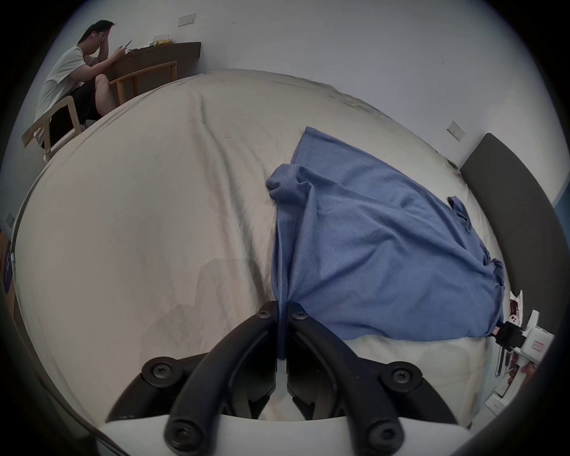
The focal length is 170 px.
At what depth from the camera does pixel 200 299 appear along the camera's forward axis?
0.115 meters

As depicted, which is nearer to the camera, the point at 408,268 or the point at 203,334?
the point at 203,334

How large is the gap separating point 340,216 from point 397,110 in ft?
3.978

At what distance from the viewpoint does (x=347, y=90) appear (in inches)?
31.82

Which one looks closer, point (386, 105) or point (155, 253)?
point (155, 253)

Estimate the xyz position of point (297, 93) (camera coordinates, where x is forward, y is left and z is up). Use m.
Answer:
(0.510, -0.046, 0.516)

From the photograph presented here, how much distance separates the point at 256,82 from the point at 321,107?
33.8 cm

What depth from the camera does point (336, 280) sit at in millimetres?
147

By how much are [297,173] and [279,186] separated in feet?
0.129

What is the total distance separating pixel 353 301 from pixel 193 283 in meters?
0.141

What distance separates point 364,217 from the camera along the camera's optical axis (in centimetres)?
19.4

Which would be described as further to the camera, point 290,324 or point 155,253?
point 155,253

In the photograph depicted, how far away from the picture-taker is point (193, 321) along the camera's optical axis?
0.104 m

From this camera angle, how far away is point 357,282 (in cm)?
15.1

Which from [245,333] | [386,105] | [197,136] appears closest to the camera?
[245,333]

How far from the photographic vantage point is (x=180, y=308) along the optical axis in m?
0.107

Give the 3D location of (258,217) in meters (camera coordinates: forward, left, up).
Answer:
(0.166, 0.027, 0.011)

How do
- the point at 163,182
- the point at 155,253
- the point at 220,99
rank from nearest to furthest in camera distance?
the point at 155,253
the point at 163,182
the point at 220,99

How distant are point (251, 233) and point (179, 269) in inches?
2.86

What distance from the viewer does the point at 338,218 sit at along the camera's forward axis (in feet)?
0.614

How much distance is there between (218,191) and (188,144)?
121mm

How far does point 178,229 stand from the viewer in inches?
5.51

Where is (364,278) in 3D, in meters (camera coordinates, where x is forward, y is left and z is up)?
(0.154, -0.080, -0.050)
